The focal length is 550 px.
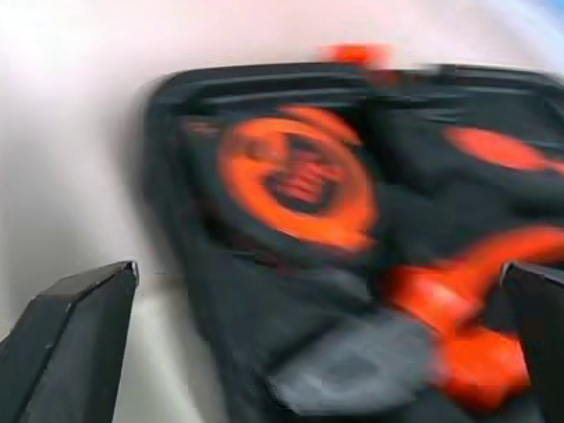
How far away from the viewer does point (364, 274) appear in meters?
0.16

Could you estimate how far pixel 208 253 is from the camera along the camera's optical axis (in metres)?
0.14

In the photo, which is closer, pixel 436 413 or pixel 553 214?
pixel 436 413

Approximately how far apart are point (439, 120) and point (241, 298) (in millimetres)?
119

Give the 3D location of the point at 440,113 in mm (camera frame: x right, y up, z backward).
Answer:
(62, 38, -218)

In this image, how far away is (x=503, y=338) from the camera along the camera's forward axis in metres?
0.16

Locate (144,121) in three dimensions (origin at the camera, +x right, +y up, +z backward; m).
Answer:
(-0.040, 0.026, -0.162)

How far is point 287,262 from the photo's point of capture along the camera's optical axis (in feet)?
0.48

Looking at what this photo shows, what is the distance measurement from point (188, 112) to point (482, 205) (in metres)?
0.10

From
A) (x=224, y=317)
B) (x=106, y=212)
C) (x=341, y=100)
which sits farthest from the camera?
(x=341, y=100)

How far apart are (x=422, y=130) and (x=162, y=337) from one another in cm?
12.0

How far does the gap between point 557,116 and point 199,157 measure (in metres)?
0.18

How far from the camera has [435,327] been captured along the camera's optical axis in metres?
0.15

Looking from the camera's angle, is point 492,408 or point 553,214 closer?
point 492,408

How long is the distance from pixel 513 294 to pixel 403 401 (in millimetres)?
49

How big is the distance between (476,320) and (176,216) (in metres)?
0.09

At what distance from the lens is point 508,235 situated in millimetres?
186

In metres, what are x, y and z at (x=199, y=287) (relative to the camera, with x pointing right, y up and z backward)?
(-0.021, -0.019, -0.137)

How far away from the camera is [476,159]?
0.20 m

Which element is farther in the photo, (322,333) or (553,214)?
(553,214)

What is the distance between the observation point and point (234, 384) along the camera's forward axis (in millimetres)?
123

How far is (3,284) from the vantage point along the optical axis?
0.14m

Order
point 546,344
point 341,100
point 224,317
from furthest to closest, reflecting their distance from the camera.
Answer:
1. point 341,100
2. point 224,317
3. point 546,344
